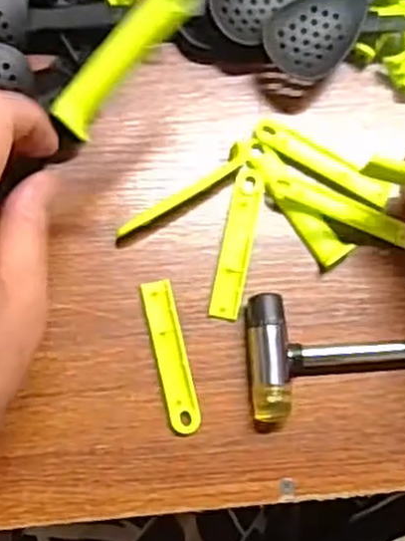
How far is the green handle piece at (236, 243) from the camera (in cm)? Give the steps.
Edges: (253, 166), (221, 320)
Actual size ≈ 7.9 cm
Size in the image = √((253 - 221)² + (320 - 166)²) = 157 px
Focal length ≈ 750 px
Distance = focal length · actual size / size in the image = 750 · 7.9 / 157 = 37.7 cm
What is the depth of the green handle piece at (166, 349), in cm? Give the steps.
Edges: (153, 282), (189, 436)
Actual size ≈ 7.8 cm
Size in the image = √((189 - 153)² + (436 - 282)²) = 158 px
Distance = focal length · actual size / size in the image = 750 · 7.8 / 158 = 37.0 cm
